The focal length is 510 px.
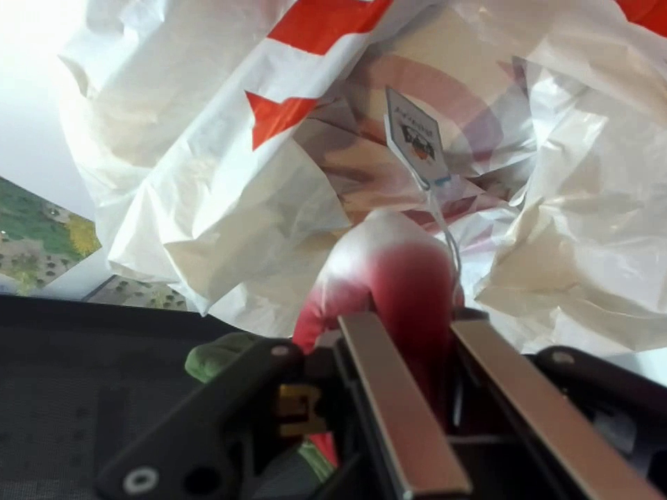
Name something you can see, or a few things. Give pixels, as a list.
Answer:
- white string (442, 226)

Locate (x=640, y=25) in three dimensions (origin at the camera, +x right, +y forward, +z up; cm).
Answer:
(12.4, 21.5, 9.1)

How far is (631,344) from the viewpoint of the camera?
0.303 meters

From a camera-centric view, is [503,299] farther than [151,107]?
Yes

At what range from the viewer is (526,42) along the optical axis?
0.237 meters

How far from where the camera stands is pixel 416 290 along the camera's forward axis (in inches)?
5.37

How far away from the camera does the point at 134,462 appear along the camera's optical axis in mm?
83

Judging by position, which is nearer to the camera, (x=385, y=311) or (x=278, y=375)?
(x=278, y=375)

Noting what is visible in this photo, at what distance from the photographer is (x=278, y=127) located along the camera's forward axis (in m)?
0.248

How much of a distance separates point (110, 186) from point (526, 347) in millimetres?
285

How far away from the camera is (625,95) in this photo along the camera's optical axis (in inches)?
9.24

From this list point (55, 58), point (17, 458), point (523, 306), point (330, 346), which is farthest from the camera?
point (17, 458)

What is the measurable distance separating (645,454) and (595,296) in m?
0.215

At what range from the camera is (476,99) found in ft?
1.053

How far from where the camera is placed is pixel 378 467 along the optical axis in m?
0.084

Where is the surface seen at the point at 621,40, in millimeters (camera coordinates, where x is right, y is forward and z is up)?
(122, 224, 89)

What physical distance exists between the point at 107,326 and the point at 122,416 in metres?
0.175

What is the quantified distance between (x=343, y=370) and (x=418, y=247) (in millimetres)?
44
